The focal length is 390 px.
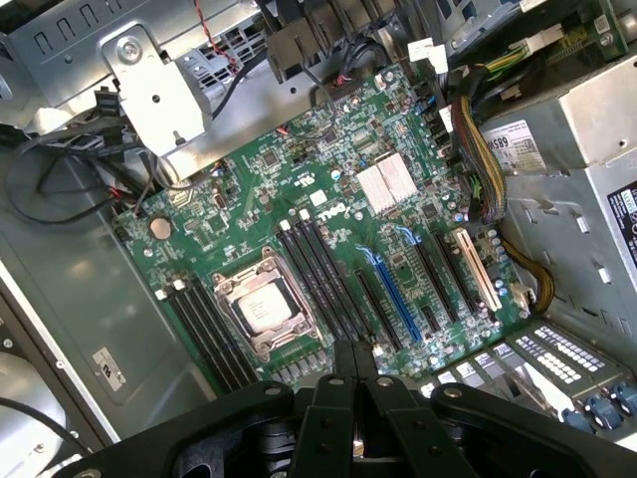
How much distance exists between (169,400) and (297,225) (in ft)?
0.62

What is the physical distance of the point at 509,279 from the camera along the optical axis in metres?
0.38

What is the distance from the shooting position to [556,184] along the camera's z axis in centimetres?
25.8

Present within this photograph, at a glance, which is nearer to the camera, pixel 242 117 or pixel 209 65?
pixel 209 65

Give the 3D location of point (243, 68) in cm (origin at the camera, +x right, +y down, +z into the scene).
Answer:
(-6.4, -15.1, 33.5)

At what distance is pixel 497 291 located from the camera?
14.83 inches

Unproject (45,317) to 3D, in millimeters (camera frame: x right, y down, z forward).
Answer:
(-169, 46, 239)

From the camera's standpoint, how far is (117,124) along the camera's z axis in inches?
11.32

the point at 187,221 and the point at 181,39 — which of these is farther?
the point at 187,221

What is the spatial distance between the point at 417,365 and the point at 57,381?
0.30 m

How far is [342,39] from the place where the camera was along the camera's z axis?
285mm

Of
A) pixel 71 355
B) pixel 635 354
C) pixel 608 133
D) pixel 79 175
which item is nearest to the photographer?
pixel 608 133

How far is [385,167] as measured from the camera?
356 mm

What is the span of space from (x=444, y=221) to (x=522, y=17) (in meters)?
0.17

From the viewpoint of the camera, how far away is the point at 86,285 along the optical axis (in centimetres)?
30.0

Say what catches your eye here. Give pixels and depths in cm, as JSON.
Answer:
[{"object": "cpu", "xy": [261, 306], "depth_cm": 37.6}, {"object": "green board", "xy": [328, 240], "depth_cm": 37.4}]

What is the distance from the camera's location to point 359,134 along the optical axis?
360 millimetres

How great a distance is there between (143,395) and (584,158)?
34.2 cm
